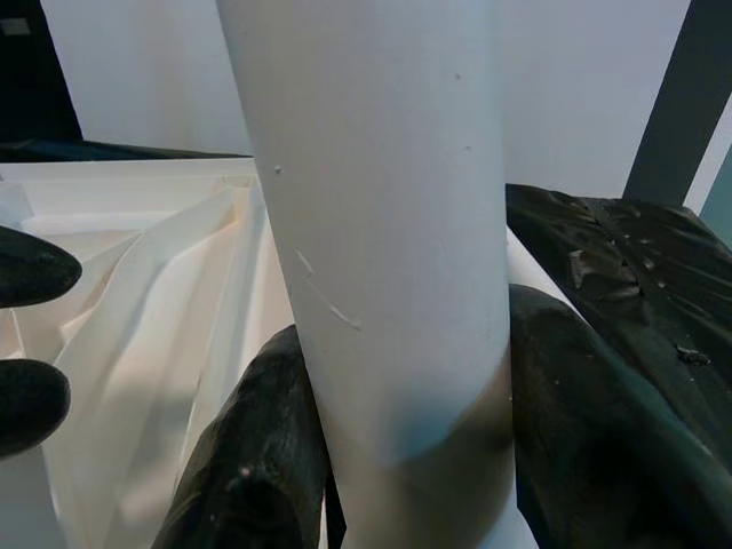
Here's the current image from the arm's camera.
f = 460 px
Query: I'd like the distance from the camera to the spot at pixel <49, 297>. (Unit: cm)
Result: 12.1 cm
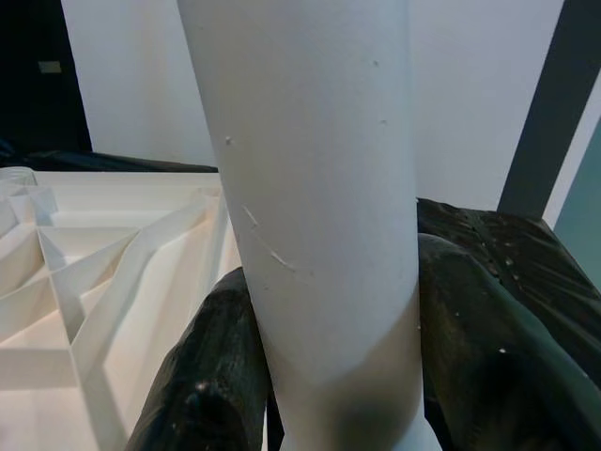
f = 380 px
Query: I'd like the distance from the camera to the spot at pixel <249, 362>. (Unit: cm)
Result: 6.5 cm
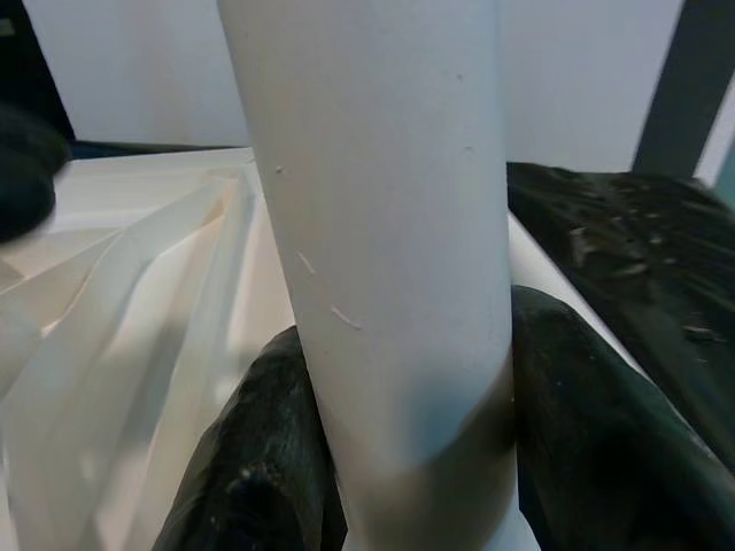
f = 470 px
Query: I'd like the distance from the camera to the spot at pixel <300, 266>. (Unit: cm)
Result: 6.3 cm
